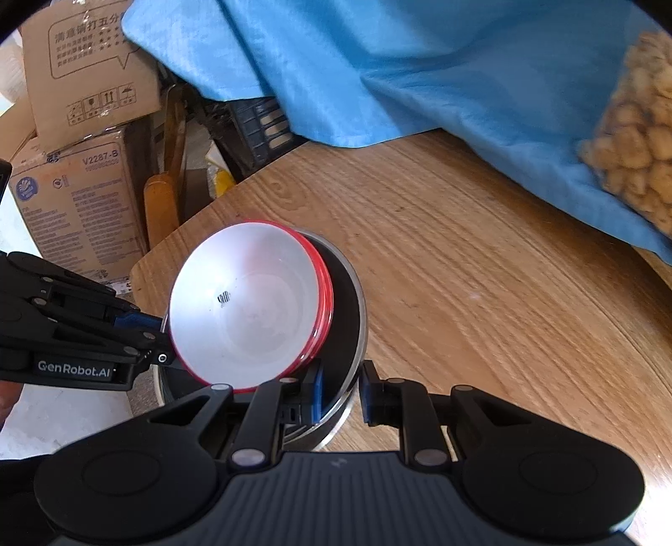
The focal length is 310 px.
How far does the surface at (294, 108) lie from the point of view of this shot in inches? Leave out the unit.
11.4

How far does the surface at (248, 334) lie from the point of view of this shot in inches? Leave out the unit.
5.7

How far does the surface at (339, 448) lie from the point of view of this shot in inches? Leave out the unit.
7.7

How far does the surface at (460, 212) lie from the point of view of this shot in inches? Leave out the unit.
10.8

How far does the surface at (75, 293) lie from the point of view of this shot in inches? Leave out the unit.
5.1

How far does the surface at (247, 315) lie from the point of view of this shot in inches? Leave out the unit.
5.9

